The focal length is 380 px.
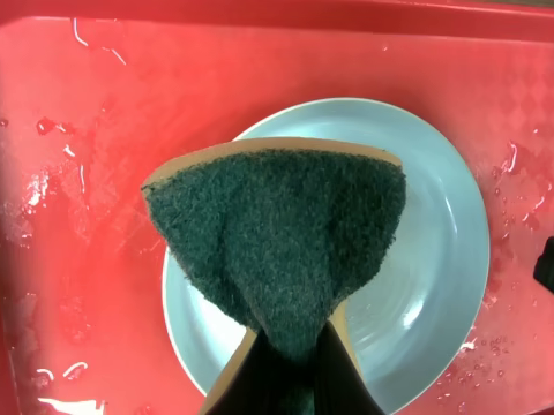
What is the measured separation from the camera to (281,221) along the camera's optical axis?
2.97 inches

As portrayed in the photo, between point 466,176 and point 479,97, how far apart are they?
2.18 inches

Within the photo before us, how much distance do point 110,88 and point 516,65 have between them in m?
0.236

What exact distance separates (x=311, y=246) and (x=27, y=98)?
0.529 feet

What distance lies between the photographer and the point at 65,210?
0.596 ft

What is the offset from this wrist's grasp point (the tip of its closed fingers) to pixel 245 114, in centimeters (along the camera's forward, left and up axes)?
(9.8, 2.1, 8.1)

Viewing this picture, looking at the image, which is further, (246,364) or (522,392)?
(522,392)

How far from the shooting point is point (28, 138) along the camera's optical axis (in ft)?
0.571

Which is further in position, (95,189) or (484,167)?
(484,167)

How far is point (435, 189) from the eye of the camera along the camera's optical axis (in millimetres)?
219

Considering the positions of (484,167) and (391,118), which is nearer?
(391,118)

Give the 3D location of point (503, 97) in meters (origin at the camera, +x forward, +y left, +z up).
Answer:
(0.227, -0.143, 0.070)

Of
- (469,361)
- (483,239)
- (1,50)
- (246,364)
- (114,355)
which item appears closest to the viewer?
(246,364)

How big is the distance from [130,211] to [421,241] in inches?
6.53

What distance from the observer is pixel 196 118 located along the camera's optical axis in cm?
18.8

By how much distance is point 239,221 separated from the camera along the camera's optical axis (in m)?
0.076

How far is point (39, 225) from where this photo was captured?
180 mm

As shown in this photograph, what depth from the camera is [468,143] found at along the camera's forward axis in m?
0.225

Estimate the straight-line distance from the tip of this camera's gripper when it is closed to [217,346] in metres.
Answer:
0.123

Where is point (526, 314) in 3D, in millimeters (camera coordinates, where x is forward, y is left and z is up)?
(258, -181, -77)

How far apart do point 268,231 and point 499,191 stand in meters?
0.218

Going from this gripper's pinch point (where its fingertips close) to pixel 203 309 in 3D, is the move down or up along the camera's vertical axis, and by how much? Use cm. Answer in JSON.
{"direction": "down", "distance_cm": 2.0}

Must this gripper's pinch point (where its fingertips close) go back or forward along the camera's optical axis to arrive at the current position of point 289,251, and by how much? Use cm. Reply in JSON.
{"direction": "back", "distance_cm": 1.9}

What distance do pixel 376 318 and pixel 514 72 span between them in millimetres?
178

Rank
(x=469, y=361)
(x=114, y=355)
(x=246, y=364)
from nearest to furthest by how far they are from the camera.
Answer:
(x=246, y=364)
(x=114, y=355)
(x=469, y=361)

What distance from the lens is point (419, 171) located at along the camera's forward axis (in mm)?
215

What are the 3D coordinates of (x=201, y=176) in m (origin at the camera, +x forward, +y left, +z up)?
(0.076, 0.015, 0.006)
